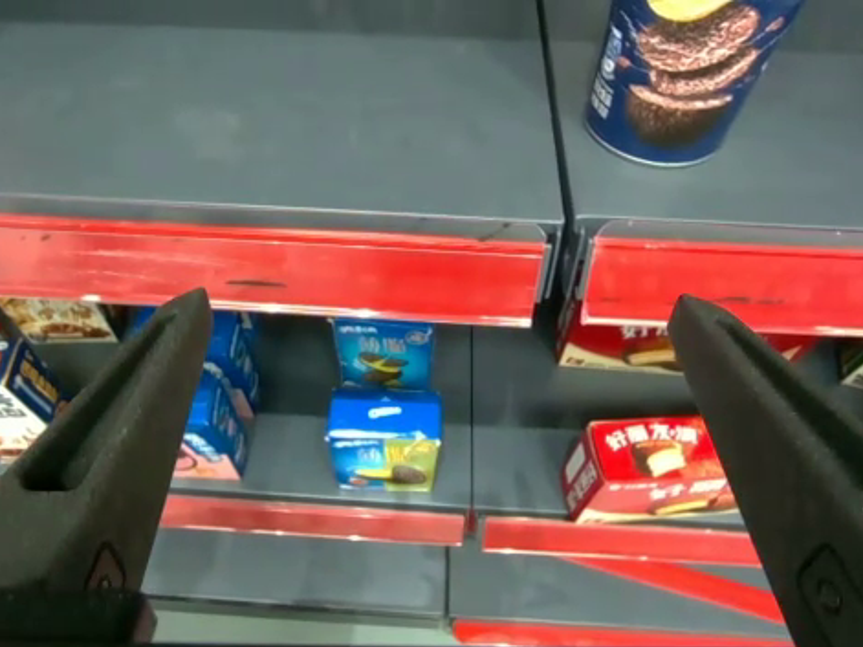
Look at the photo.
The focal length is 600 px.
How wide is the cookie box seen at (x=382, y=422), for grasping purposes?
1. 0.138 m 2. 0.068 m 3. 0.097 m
3. 0.097 m
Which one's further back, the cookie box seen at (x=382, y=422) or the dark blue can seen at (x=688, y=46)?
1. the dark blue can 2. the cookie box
2. the cookie box
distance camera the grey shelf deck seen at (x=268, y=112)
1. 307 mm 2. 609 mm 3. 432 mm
1. 307 mm
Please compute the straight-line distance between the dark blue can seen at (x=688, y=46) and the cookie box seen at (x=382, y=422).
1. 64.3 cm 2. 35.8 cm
2. 35.8 cm
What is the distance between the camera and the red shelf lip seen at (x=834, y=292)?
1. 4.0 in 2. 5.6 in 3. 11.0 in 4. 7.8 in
3. 11.0 in
